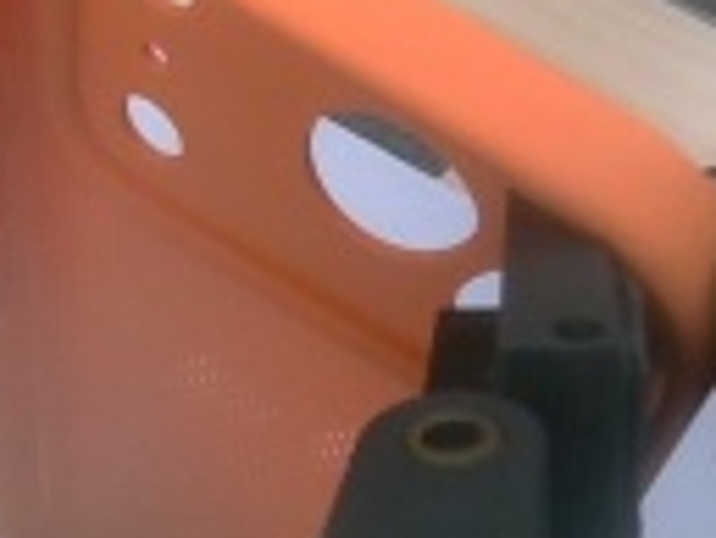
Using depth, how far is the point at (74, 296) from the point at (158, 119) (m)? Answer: The real-world distance between the point at (74, 296) and the point at (158, 119) is approximately 0.025 metres.
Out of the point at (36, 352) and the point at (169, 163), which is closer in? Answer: Looking at the point at (36, 352) and the point at (169, 163), the camera sits closer to the point at (169, 163).
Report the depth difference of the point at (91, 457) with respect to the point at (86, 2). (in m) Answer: Compared with the point at (86, 2), the point at (91, 457) is farther from the lens by 0.065 metres.
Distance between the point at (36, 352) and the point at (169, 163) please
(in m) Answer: Measured in 3D, the distance from the point at (36, 352) to the point at (169, 163) is 0.047 metres.
